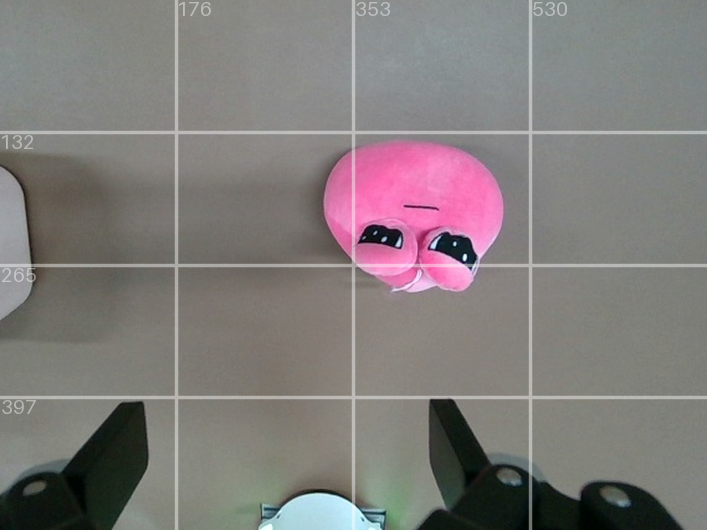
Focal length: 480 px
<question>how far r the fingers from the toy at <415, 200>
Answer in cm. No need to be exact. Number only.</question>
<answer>33</answer>
